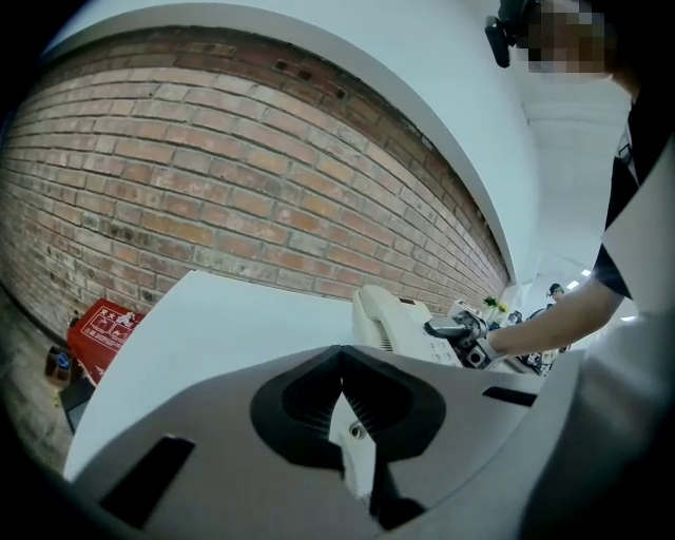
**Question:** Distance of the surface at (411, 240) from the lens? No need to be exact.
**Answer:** About 598 mm from the camera.

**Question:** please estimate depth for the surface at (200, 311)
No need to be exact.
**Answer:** Depth: 253 mm.

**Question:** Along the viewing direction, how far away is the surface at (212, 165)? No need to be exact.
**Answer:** The surface at (212, 165) sits about 282 mm away.

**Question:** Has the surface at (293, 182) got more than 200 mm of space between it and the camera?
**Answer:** yes

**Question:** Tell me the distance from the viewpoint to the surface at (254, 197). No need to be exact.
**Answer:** Close to 352 mm.

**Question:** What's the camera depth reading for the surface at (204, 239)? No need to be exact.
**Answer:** Close to 333 mm.

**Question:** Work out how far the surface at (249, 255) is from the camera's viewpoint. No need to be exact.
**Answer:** The surface at (249, 255) sits about 395 mm away.

